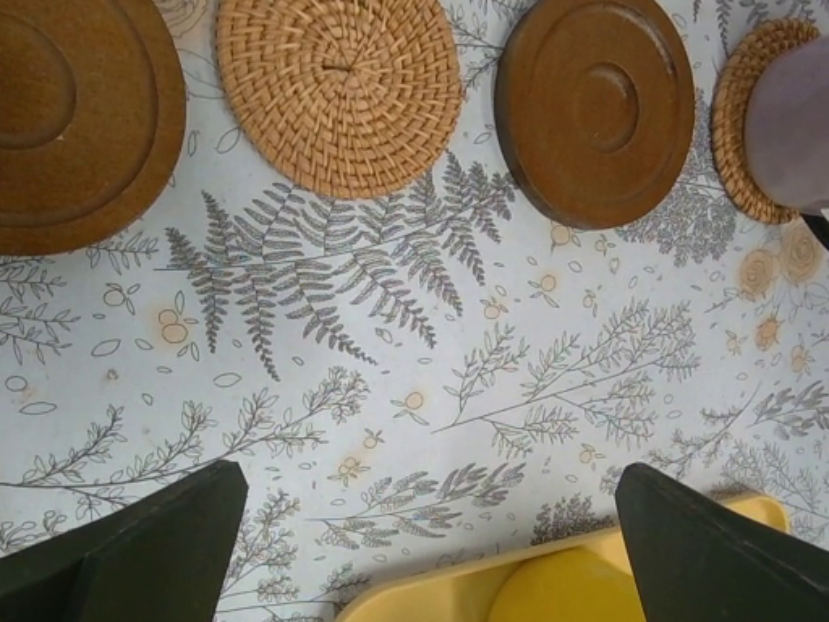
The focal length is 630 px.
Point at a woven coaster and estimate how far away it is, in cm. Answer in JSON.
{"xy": [340, 85], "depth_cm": 24.4}
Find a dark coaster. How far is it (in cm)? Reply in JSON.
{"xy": [593, 86], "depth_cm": 29.1}
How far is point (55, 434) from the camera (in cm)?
23.0
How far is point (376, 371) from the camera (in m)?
0.279
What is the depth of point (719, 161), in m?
0.335
